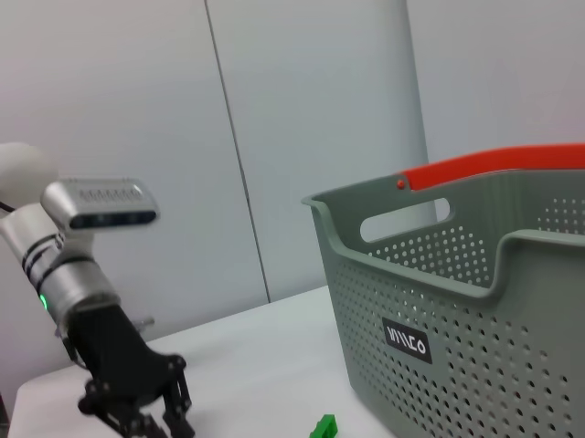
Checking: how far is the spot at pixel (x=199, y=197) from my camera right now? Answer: 84.7 cm
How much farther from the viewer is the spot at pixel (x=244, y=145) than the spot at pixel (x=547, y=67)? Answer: 18.8 cm
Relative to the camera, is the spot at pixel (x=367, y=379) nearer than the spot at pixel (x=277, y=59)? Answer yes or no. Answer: yes
